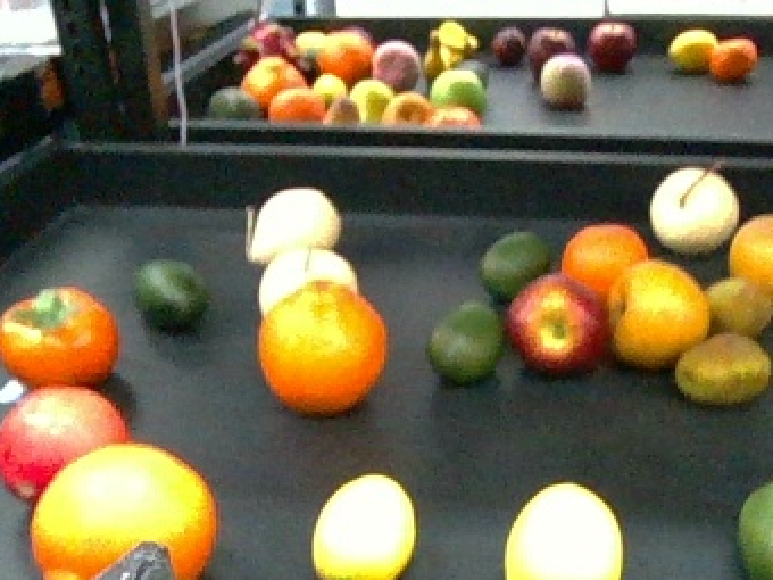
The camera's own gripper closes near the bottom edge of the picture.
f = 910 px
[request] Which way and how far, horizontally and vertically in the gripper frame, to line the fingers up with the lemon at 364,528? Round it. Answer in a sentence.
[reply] It's 6cm to the left and 27cm down in the gripper's frame.
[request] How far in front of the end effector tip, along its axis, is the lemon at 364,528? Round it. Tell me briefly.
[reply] 33cm in the pointing direction.
